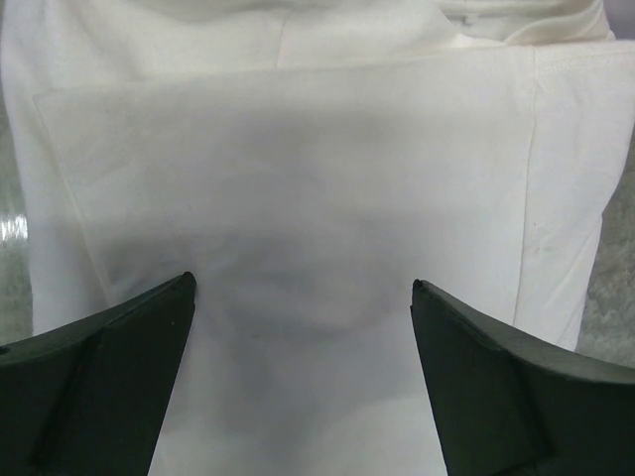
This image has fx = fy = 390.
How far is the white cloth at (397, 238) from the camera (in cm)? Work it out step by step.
True span: about 24.9 cm
Edge pixels: (31, 238), (597, 238)
Apparent span = 597 - 31 = 566 px
Depth = focal length * true span / apparent span = 390 * 24.9 / 566 = 17.2 cm
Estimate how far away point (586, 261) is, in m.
0.195
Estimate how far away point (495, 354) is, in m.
0.079
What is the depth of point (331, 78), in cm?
16.0
